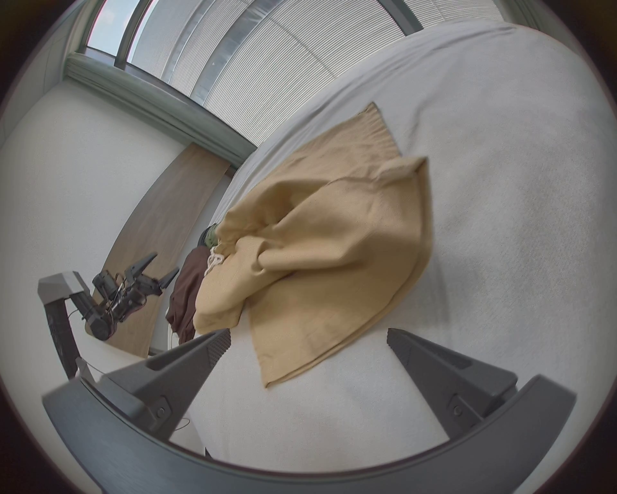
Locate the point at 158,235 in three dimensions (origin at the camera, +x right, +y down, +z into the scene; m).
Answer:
(-0.891, -0.067, 0.784)

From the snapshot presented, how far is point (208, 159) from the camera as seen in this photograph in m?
1.139

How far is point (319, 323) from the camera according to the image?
13.1 cm

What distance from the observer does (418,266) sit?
0.299 feet

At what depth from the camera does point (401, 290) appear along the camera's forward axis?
97 mm

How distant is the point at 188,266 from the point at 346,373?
23.93 inches

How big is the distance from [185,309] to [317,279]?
1.687ft

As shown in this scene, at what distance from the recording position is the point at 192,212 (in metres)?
0.966

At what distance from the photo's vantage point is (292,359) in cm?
13.2

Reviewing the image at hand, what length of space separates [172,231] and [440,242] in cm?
119.8

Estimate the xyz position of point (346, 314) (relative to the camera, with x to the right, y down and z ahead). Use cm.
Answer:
(2.9, 5.0, 11.9)

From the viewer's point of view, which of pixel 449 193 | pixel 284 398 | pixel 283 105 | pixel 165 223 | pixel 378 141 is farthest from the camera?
pixel 283 105

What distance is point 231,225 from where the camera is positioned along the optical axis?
0.283 meters

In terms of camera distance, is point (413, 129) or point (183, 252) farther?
point (183, 252)

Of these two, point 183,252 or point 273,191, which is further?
point 183,252

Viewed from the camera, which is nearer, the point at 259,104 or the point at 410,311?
the point at 410,311

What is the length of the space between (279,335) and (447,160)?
0.218 meters

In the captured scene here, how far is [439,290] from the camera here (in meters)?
0.078

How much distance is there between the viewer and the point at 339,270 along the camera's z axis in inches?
5.28

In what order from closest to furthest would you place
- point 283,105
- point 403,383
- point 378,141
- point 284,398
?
point 403,383, point 284,398, point 378,141, point 283,105

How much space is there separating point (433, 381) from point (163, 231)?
1.210 metres

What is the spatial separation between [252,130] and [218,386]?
146.3 centimetres

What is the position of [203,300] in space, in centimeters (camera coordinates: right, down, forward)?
(-17.4, 8.8, 24.3)
